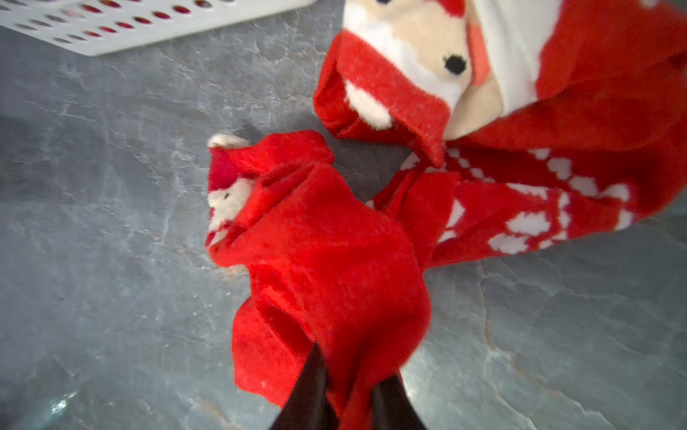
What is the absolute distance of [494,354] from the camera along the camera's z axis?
118 mm

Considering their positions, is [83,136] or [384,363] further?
[83,136]

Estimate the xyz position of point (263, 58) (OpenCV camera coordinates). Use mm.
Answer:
(-49, -83, 143)

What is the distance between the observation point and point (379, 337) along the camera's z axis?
7.4 cm

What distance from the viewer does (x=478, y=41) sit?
73mm

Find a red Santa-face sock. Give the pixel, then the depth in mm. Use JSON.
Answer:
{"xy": [520, 93], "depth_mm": 79}

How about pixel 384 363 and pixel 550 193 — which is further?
pixel 550 193

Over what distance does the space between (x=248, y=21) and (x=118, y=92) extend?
0.391 feet

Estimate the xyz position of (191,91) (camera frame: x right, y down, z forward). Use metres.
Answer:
(-0.102, -0.073, 0.160)

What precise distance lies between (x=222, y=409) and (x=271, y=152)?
0.566 feet

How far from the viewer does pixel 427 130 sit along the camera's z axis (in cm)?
8.2

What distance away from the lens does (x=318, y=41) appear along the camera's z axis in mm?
133

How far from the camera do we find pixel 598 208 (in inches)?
3.70

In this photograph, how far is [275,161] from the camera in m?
0.122

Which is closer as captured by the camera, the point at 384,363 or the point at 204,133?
the point at 384,363

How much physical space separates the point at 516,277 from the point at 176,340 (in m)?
0.224

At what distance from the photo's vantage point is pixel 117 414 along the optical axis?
20.4 cm

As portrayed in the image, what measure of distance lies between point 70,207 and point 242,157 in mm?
195
